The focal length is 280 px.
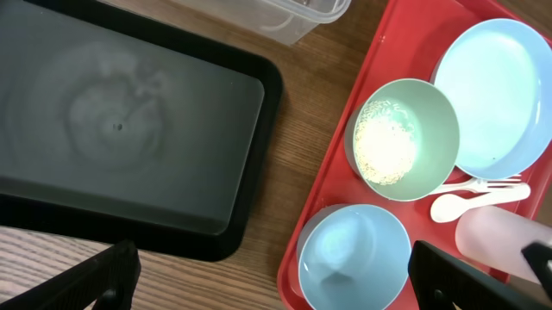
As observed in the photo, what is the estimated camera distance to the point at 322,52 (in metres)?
0.296

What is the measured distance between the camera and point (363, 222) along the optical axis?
314 millimetres

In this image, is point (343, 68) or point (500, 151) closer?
point (343, 68)

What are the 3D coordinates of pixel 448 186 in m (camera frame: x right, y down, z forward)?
(0.206, 0.037, 0.332)

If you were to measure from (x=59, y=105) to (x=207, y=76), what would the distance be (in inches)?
5.20

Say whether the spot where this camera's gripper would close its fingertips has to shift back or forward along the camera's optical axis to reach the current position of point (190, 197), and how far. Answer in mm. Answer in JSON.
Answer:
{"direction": "forward", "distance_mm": 181}

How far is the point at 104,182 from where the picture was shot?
10.21 inches

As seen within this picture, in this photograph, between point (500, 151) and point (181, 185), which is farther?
point (500, 151)

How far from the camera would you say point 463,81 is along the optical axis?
331 millimetres

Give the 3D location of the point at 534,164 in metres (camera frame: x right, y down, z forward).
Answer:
(0.340, 0.012, 0.365)

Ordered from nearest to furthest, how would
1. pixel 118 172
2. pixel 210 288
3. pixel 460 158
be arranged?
pixel 118 172 → pixel 210 288 → pixel 460 158

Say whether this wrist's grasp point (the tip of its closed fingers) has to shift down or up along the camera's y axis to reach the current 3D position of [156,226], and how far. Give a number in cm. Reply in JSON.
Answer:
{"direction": "down", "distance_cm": 3.5}

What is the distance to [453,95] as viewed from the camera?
0.329 metres

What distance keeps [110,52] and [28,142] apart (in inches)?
4.24

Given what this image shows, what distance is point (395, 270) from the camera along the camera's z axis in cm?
29.1

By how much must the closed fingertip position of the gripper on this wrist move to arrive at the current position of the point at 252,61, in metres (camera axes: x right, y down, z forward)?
(-0.021, -0.118, 0.155)

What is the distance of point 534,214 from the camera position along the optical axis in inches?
14.19

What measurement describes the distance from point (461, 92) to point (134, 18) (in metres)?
0.355

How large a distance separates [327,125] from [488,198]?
9.03 inches

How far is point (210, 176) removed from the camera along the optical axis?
279mm

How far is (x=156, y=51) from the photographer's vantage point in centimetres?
25.9

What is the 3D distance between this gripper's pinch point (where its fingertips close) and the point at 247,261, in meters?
0.219

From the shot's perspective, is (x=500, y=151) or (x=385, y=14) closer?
(x=385, y=14)

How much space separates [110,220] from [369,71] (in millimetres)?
302

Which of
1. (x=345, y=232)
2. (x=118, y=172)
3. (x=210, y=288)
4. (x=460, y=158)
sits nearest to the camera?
(x=118, y=172)

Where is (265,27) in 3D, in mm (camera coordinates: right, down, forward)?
(-11, -121, 264)

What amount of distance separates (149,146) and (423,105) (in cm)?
28.2
